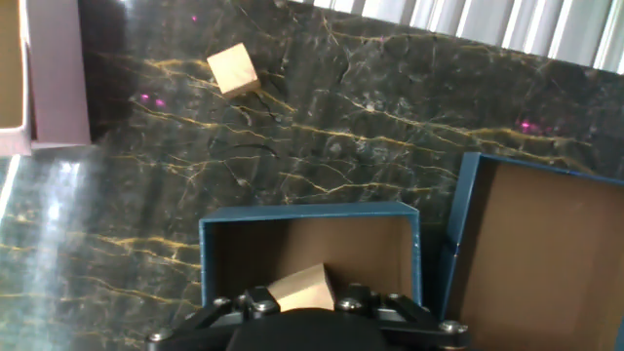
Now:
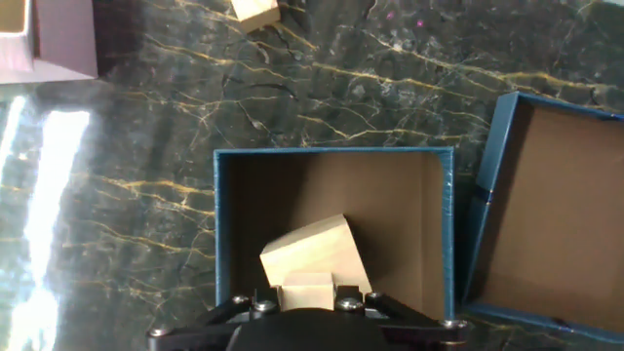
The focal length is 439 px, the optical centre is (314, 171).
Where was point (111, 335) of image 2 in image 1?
out of view
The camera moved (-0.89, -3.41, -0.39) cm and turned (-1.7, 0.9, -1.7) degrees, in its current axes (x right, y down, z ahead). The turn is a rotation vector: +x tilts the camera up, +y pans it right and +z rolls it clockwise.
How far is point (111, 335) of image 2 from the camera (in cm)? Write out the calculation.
In image 1: out of view, so can't triangulate
Depth ≈ 36.5 cm
